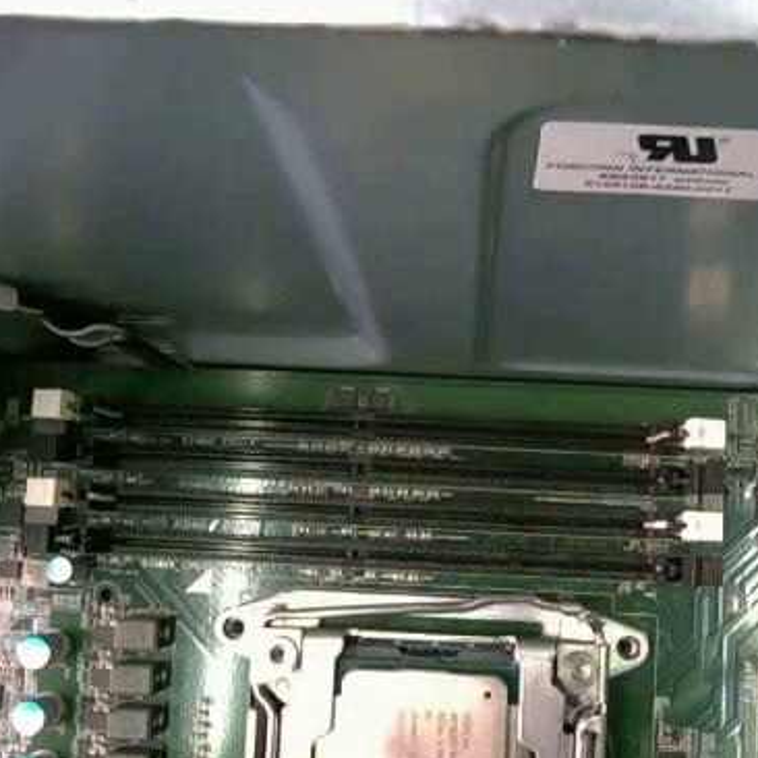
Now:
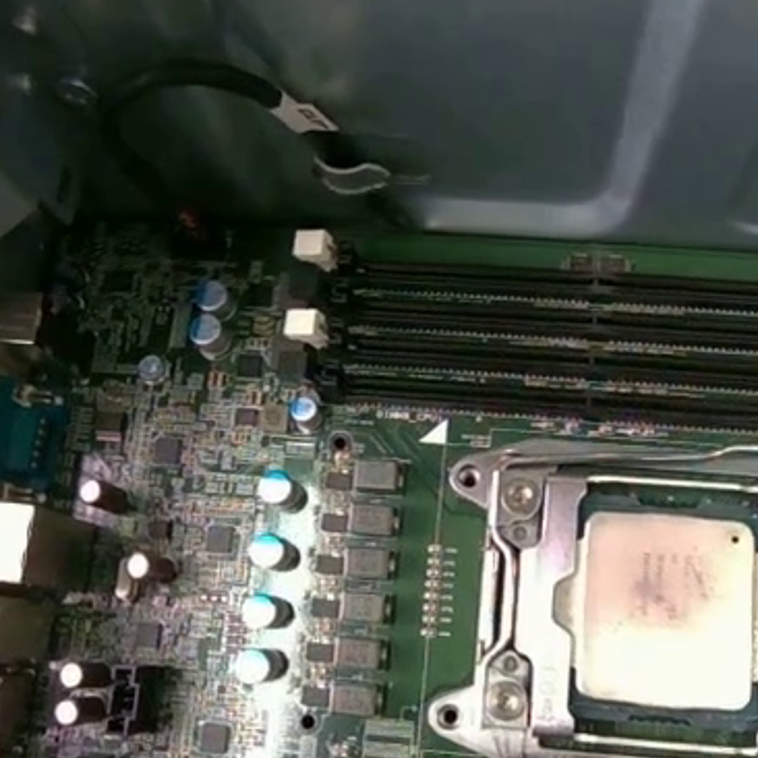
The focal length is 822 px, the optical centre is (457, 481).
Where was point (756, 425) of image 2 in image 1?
[522, 567]
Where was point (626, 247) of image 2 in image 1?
[394, 378]
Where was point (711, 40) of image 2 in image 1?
[381, 270]
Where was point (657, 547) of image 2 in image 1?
[412, 704]
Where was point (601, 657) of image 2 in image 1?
out of view
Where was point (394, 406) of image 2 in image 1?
[159, 555]
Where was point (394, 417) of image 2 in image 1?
[159, 566]
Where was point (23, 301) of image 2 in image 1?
out of view
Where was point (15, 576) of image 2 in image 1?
out of view
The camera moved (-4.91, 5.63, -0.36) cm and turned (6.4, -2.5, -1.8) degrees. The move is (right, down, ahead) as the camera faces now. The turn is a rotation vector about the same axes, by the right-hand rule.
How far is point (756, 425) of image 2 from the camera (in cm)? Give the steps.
Same point in image 1: (522, 567)
Lens distortion: small
Corrected for the turn = (522, 567) rotated by (-6.4, 2.5, 1.8) degrees = (556, 665)
Parallax in y = 665 - 425 = 240 px
Pixels from centre = 665 - 481 = 184 px
Depth = (focal length * move down - pixels from centre * move ahead) / parallax = (822 * 5.63 - 184 * (-0.36)) / 240 = (4627.86 - (-66.24)) / 240 = 4694.1 / 240 = 19.6 cm
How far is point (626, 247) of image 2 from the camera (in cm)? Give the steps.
Same point in image 1: (394, 378)
Lens distortion: small
Corrected for the turn = (394, 378) rotated by (-6.4, 2.5, 1.8) degrees = (432, 469)
Parallax in y = 469 - 247 = 222 px
Pixels from centre = 469 - 481 = -12 px
Depth = (focal length * move down - pixels from centre * move ahead) / parallax = (822 * 5.63 - (-12) * (-0.36)) / 222 = (4627.86 - 4.32) / 222 = 4623.54 / 222 = 20.8 cm
